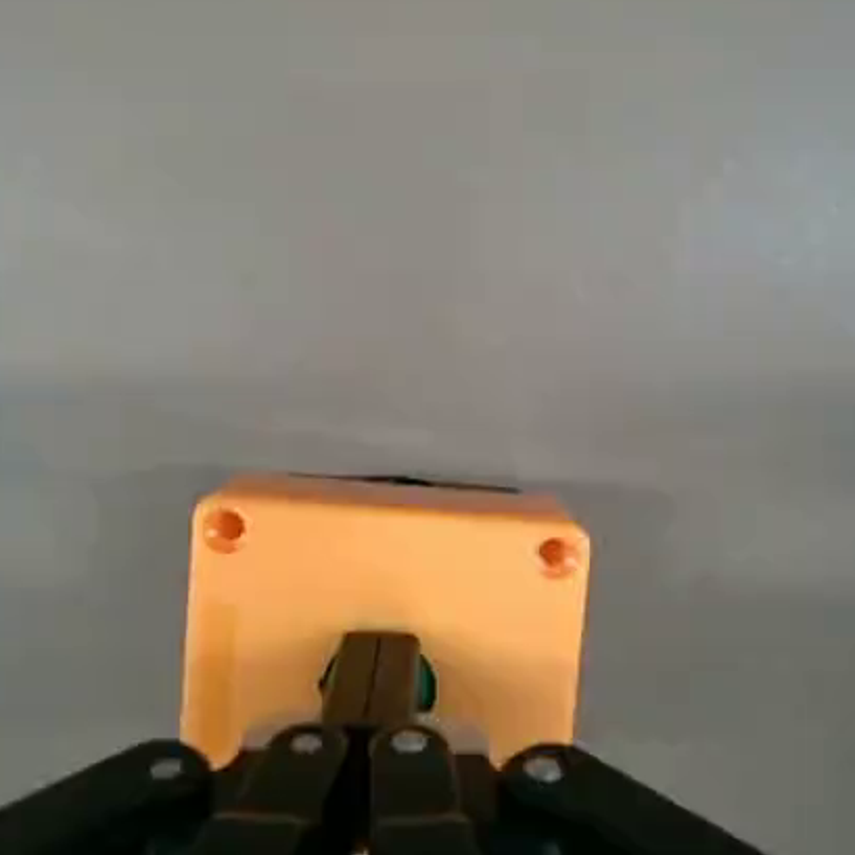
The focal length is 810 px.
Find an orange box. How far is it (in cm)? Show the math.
Position in the image: (304, 561)
Opposite edges: (189, 615), (579, 640)
Span in pixels = √((579 − 189)² + (640 − 615)²) = 391 px
Real span ≈ 8.0 cm
Distance = focal length × real span / span in pixels = 810 × 8.0 / 391 = 16.6 cm
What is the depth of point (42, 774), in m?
0.237
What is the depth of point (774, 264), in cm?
22.2
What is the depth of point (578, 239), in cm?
22.2
